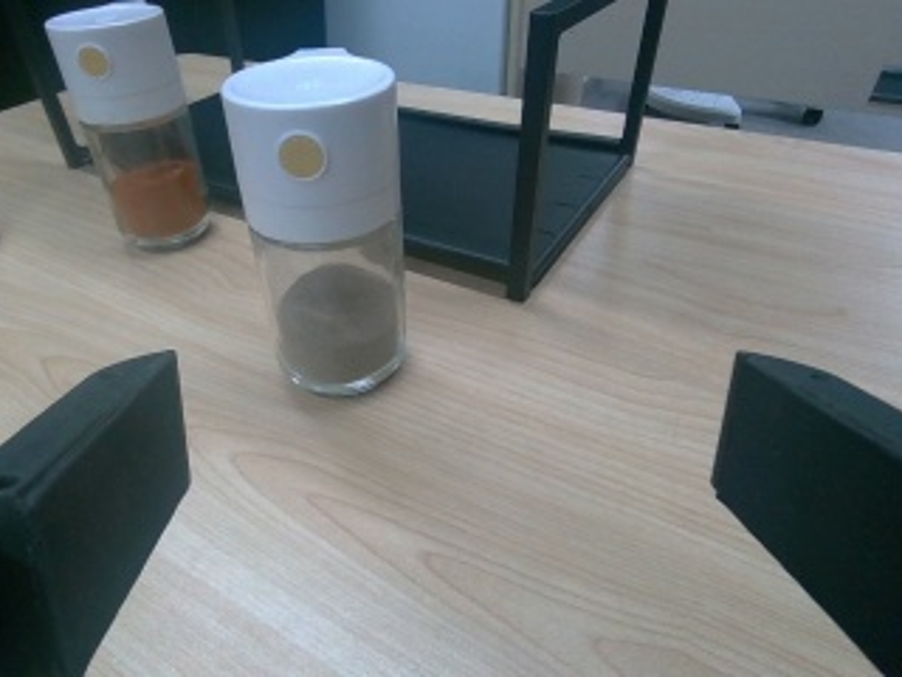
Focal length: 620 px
The real-world width of the brown jar is close to 6cm.
The length of the brown jar is about 14cm.
From where the picture was taken, the brown jar is about 22cm away.
